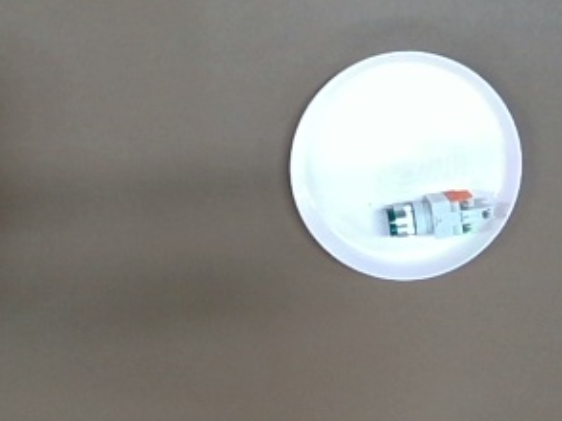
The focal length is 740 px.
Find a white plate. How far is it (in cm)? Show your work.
Position in the image: (406, 125)
Opposite edges: (291, 166), (520, 166)
Apparent size = 520 - 291 = 229 px
Actual size ≈ 18.4 cm
Distance from the camera = focal length * actual size / apparent size = 740 * 18.4 / 229 = 59.5 cm
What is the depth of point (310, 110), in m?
0.59
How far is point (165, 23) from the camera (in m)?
0.60
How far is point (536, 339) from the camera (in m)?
0.62
